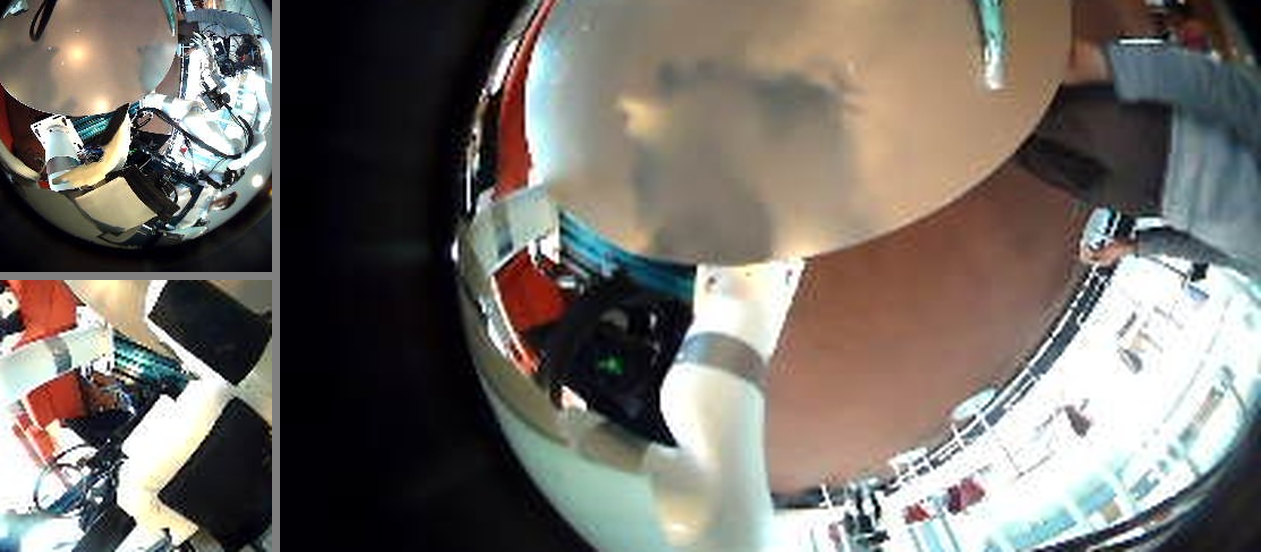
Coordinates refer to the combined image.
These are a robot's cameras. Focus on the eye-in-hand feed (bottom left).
Depth of pixel <3, 371> from the viewer?
Approx. 28.5 cm.
Camera-to-pixel <20, 393> range?
Approx. 32.8 cm.
Distance of pixel <101, 364> from the lens?
Approx. 49.2 cm.
Does pixel <139, 336> fall at a range of less than 10 cm from the camera? True or false?
False.
I want to know how far pixel <34, 309> is from the camera.
Approx. 81.4 cm.
Straight-line distance, pixel <3, 371> to pixel <105, 424>?
Approx. 28.9 cm.
Could you estimate how far pixel <105, 424> is from the camera?
Approx. 49.3 cm.
I want to know how far pixel <48, 286> is from the camera.
Approx. 75.0 cm.
